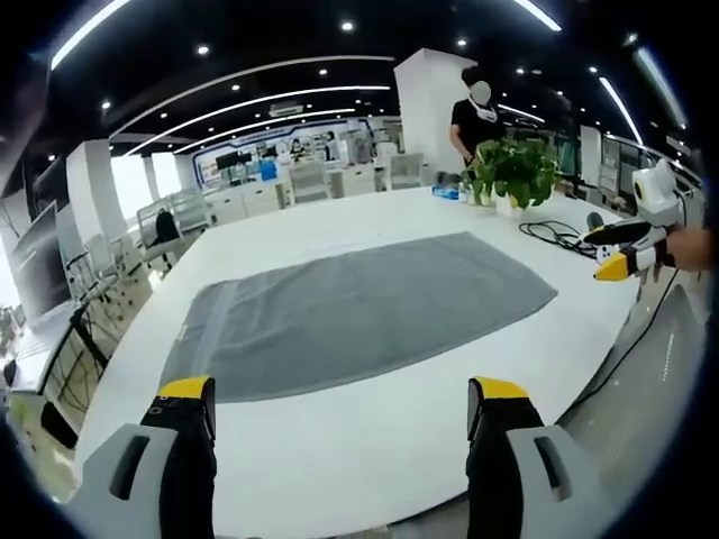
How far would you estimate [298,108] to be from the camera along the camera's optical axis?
16.907 ft

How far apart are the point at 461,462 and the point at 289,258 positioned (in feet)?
1.85

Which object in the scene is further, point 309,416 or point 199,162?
point 199,162

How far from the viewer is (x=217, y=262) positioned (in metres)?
0.66

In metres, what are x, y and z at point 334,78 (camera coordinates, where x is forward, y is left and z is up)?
(4.035, 0.409, 4.432)

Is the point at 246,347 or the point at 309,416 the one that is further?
the point at 246,347

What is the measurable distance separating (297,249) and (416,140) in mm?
3474

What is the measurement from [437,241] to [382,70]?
5552 millimetres

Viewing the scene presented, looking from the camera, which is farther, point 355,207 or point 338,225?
point 355,207

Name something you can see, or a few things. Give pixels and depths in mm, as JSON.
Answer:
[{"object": "white table", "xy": [371, 460], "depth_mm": 179}, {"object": "grey towel", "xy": [360, 314], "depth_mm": 380}]

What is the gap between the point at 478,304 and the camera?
1.184 feet

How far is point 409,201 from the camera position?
1.00 metres

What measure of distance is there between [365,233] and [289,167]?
2.53 m

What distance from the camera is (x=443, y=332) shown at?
0.32m

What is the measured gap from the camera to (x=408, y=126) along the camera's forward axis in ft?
10.77

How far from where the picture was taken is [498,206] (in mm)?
787

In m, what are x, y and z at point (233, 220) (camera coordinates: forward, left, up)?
(2.766, 1.541, 0.693)

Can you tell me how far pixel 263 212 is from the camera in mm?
2803
